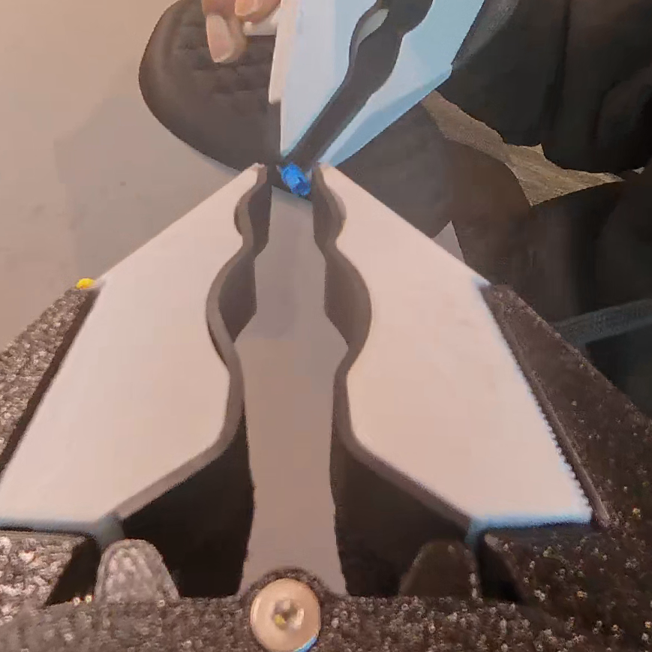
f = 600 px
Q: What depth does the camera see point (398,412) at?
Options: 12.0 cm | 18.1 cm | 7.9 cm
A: 7.9 cm
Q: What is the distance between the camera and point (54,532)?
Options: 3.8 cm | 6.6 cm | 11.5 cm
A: 6.6 cm
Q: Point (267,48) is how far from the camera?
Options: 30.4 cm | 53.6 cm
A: 30.4 cm
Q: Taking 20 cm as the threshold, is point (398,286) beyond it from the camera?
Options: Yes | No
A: No
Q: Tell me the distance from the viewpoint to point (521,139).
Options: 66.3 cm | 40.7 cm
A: 40.7 cm
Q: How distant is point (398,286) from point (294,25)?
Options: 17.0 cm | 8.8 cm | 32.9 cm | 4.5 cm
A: 8.8 cm
